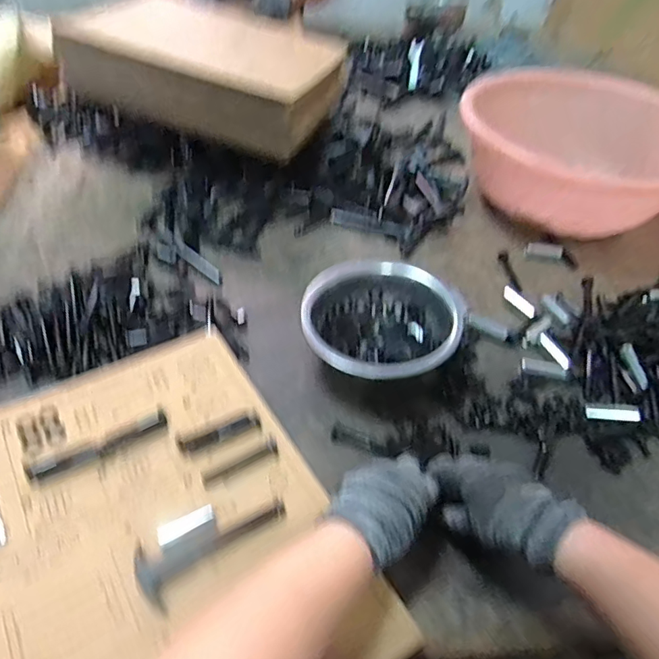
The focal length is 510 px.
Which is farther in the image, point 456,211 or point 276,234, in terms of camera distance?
point 456,211

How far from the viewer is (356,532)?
0.364 metres

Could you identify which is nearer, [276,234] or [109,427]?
[109,427]

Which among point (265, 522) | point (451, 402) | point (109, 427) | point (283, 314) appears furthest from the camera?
point (283, 314)

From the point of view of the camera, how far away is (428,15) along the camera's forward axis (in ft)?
4.696

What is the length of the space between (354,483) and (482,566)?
6.27 inches

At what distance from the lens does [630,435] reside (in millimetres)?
564

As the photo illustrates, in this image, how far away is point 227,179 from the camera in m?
0.862

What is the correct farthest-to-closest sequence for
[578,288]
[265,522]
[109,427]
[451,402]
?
[578,288], [451,402], [109,427], [265,522]

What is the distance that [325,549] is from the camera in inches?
13.57

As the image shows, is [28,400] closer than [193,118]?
Yes

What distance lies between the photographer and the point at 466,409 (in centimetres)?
56.6

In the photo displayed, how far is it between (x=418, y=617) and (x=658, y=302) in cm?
55.3

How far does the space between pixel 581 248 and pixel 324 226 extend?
0.410 m

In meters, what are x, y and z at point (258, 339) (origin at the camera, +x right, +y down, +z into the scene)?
(-0.089, 0.015, 0.625)

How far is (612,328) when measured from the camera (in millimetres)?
662

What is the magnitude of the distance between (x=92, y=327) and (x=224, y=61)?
498 mm

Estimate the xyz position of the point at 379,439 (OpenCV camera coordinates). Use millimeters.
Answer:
(51, 118, 529)

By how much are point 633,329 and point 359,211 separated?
1.353 ft

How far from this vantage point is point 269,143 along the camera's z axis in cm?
79.2

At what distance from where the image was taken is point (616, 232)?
2.616 feet

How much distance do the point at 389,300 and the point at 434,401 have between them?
0.153m

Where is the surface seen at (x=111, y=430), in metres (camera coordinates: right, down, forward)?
(-0.216, 0.100, 0.480)
